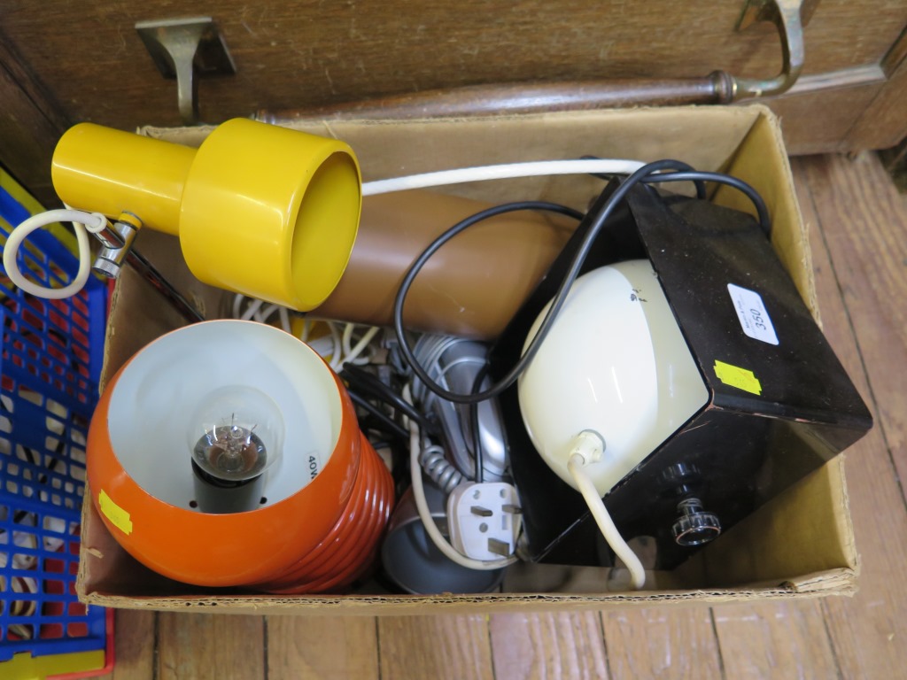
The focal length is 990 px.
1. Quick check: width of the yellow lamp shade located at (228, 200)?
0.090 m
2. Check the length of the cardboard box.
0.513 m
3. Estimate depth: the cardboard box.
0.691 m
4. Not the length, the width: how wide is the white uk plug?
0.051 m
